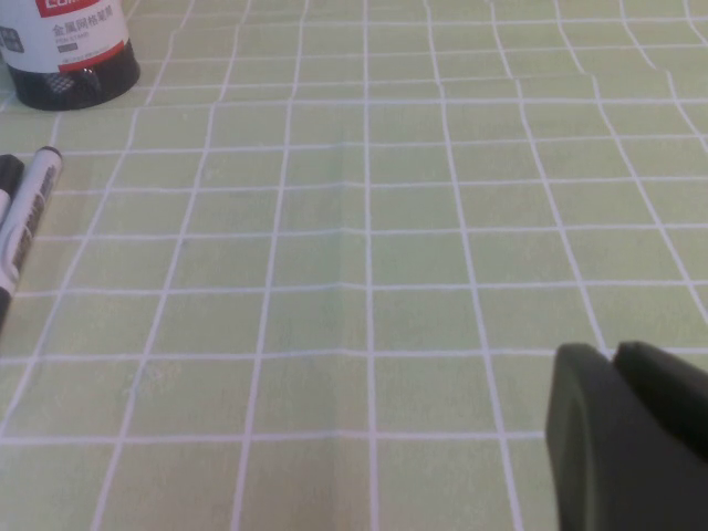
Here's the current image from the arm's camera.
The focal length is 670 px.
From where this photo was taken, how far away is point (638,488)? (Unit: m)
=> It's roughly 0.072 m from the lens.
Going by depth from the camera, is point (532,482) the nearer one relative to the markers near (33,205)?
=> yep
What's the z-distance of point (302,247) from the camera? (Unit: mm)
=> I'd estimate 332 mm.
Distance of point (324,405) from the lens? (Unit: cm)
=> About 26.2 cm from the camera.
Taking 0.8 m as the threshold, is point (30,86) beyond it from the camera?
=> nope
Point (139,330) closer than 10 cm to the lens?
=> nope
